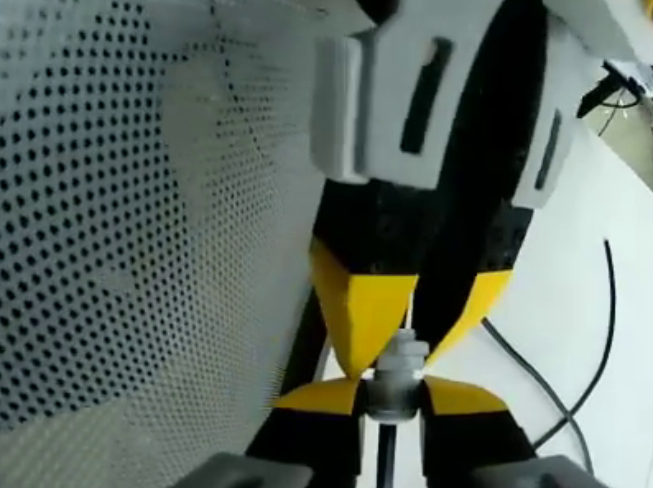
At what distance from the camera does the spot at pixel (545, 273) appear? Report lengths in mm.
314 mm
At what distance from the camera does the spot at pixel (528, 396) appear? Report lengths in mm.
266 mm
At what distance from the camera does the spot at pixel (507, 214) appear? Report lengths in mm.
94 mm
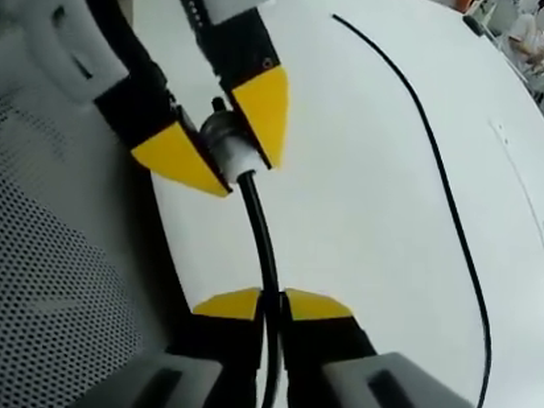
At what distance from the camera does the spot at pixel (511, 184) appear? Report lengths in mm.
354 mm
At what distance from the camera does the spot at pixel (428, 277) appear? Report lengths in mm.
246 mm
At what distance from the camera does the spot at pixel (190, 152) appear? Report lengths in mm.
99 mm
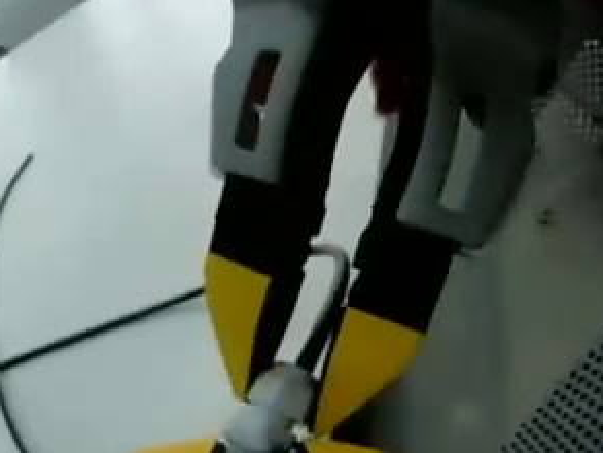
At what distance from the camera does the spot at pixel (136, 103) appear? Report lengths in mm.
563 mm
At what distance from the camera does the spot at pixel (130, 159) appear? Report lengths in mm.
459 mm
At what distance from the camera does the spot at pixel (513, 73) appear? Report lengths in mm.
85 mm
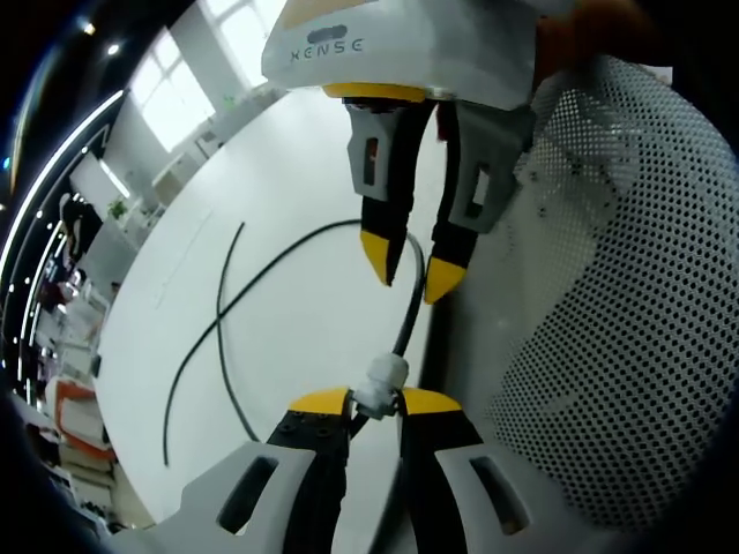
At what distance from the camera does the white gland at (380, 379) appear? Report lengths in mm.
106 mm
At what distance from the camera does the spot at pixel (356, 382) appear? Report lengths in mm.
212 mm
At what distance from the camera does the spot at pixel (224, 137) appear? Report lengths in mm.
1082 mm
